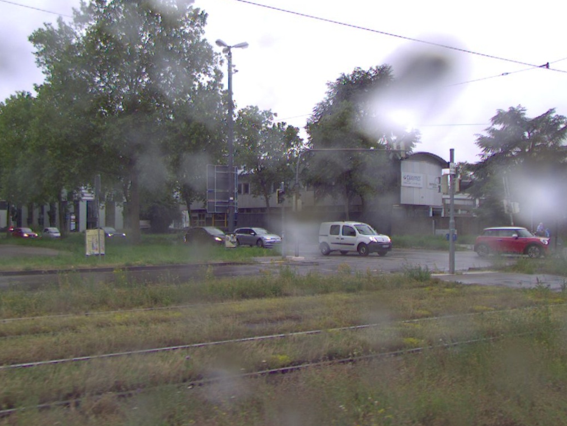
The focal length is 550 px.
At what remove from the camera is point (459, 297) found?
33.9ft

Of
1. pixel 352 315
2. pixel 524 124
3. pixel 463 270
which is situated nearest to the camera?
pixel 352 315

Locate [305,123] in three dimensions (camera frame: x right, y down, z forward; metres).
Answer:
(1.96, -8.08, 52.25)

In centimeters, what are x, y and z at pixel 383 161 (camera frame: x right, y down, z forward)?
(1038, -514, 5864)

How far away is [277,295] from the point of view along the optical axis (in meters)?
10.6

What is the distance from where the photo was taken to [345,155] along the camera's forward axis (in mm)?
54804

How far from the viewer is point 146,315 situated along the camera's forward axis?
8.43 m

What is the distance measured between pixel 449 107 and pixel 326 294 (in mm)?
8932

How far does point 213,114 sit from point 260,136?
1057 inches

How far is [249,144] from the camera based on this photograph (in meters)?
58.1

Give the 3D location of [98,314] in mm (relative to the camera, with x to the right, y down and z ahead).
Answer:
(-2872, 1515, 8347)

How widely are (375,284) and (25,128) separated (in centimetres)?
3432

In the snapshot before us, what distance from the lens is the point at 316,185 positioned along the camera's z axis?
65.0 m

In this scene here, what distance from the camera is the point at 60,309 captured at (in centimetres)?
909

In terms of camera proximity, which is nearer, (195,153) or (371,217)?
(195,153)

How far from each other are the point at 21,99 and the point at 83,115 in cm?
1228

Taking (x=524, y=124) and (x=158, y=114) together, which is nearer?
(x=158, y=114)

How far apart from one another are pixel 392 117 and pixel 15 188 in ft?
121

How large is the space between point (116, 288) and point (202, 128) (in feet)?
79.4

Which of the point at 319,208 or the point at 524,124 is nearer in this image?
the point at 319,208

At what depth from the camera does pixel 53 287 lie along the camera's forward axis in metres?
9.69

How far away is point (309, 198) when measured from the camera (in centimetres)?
7054

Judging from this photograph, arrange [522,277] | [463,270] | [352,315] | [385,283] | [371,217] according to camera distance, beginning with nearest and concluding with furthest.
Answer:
1. [352,315]
2. [385,283]
3. [522,277]
4. [463,270]
5. [371,217]
